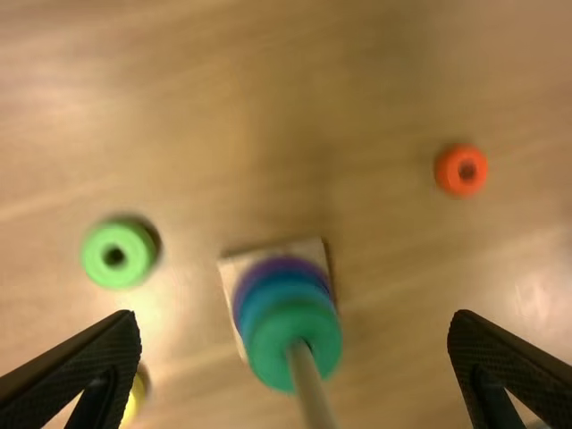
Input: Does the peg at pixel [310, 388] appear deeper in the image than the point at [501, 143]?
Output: no
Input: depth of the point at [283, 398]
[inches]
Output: Somewhere near 12.2 in.
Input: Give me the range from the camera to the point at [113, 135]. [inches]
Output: Looks like 10.4 in.
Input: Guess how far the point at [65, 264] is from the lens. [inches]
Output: Roughly 10.6 in from the viewpoint.
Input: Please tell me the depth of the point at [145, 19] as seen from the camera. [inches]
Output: Depth: 10.1 in.
